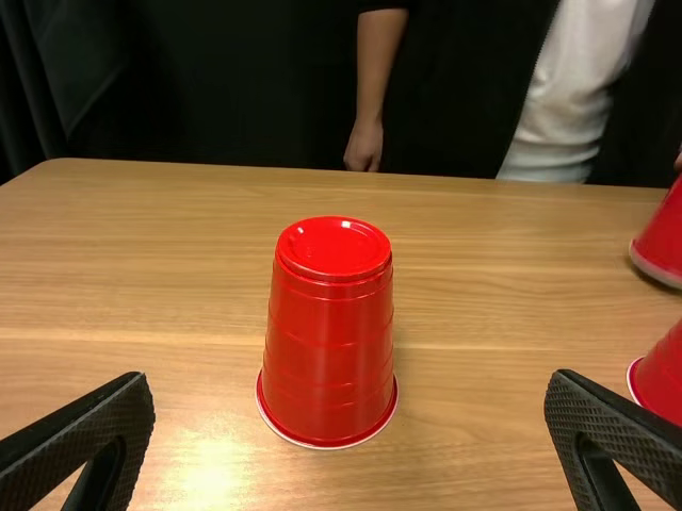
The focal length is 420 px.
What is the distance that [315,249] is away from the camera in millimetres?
217

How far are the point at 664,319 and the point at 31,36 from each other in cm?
81.3

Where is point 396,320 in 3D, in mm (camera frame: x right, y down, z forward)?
(43, 56, 345)

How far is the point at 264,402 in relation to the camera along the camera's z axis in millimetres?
262

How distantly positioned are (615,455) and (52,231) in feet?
1.662

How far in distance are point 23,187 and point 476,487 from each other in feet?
1.927

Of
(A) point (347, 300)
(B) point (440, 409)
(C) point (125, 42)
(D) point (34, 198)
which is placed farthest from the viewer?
(C) point (125, 42)

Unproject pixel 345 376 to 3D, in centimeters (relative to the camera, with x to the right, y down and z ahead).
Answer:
(0.1, 6.6, 22.5)

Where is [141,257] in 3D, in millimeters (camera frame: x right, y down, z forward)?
(-197, 3, 402)

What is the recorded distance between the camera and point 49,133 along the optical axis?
1.997ft

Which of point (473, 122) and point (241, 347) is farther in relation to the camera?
point (473, 122)

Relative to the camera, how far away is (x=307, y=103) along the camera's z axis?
2.040 feet

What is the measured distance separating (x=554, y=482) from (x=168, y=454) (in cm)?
22.1

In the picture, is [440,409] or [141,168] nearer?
[440,409]

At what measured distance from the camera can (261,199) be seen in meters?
0.524

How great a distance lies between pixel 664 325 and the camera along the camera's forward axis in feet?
1.186

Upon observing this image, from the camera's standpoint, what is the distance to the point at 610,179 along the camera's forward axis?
2.225 feet

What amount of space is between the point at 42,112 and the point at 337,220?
585mm

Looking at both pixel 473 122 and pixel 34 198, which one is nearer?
pixel 34 198

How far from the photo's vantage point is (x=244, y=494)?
220 millimetres

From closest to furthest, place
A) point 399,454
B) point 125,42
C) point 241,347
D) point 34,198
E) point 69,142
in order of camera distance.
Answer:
point 399,454
point 241,347
point 34,198
point 125,42
point 69,142

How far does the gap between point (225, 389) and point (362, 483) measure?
0.109 metres

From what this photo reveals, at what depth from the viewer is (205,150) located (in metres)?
0.643
